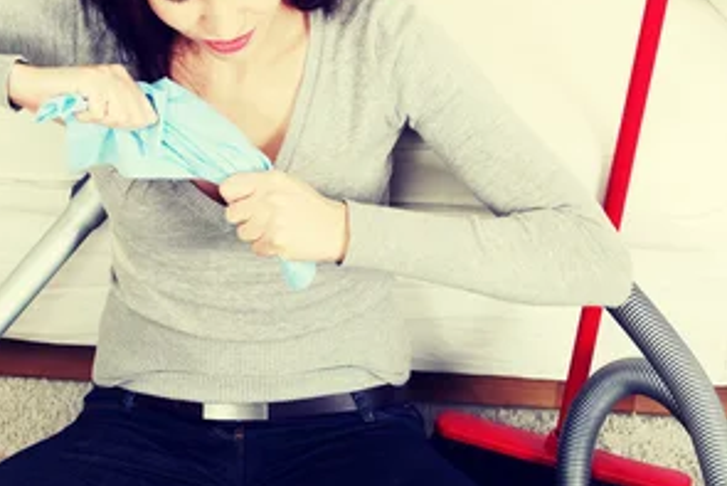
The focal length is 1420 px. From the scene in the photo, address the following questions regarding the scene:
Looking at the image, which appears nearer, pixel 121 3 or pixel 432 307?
pixel 121 3

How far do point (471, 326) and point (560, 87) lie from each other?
33cm

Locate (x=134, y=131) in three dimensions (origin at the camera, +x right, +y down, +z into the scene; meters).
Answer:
(-0.19, -0.09, 1.18)

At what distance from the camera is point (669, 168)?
1498 millimetres

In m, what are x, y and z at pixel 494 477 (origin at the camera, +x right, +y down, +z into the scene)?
(0.15, 0.26, 1.60)

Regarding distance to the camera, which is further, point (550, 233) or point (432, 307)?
point (432, 307)

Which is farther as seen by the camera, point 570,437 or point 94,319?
point 94,319

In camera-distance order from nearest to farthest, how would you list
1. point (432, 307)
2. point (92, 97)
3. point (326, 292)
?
1. point (92, 97)
2. point (326, 292)
3. point (432, 307)

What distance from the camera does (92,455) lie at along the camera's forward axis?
1385 millimetres

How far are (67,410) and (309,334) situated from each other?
0.49 meters

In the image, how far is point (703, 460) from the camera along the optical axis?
1.30 meters

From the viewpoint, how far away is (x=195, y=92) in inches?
51.8

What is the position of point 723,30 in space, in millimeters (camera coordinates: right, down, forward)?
(395, -233, 1589)

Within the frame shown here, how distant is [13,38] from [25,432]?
0.59 meters

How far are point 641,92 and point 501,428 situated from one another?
1.45 feet

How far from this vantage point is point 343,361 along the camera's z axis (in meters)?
1.42

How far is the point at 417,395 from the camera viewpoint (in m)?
1.79

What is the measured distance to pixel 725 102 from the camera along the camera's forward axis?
5.00 ft

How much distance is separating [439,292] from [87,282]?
1.40 feet

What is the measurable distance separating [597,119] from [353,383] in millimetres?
380

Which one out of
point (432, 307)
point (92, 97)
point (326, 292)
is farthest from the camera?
point (432, 307)

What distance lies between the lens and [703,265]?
1.62m

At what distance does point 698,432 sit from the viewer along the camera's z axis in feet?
4.27
